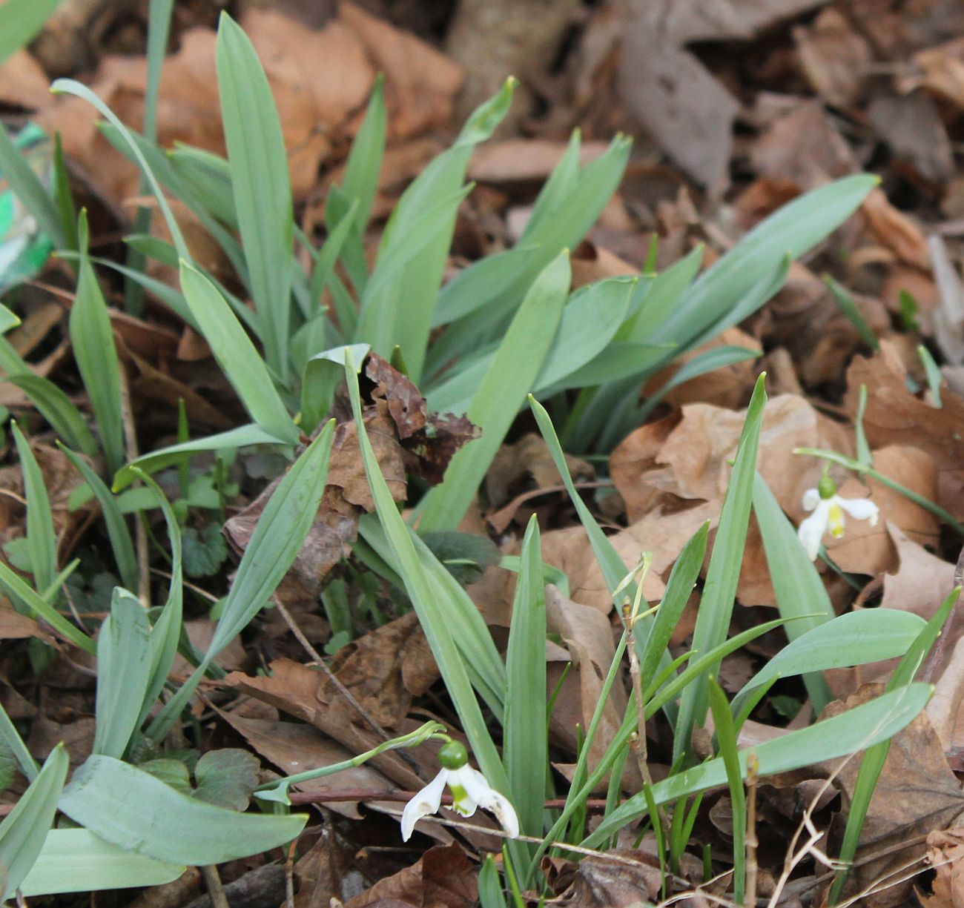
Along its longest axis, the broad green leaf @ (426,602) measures 13 centimeters.
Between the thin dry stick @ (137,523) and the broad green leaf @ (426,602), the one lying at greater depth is the thin dry stick.
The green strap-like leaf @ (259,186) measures 2 centimeters across.
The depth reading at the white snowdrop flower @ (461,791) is 36 centimeters.
